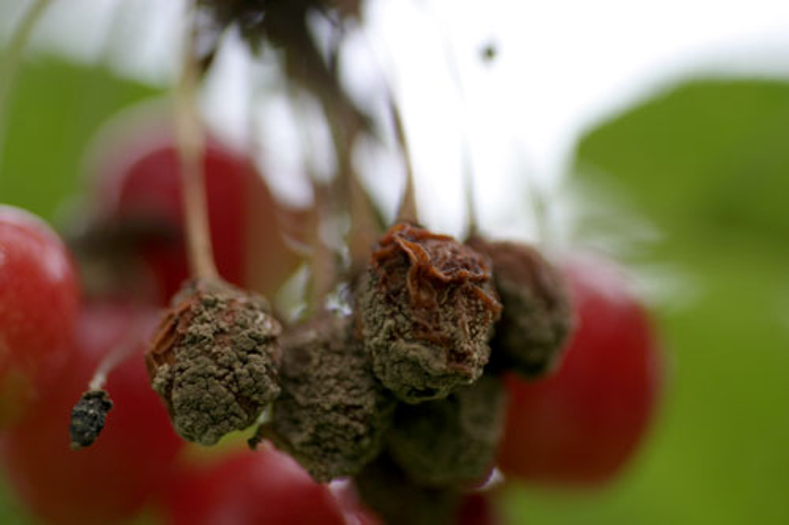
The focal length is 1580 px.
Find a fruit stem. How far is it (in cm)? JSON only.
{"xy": [191, 160], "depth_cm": 15.7}
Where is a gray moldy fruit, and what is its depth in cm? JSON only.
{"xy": [426, 312], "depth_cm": 12.3}
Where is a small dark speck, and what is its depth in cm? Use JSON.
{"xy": [89, 418], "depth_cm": 12.0}
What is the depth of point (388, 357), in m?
0.12
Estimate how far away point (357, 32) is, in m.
0.16
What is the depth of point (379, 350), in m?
0.12
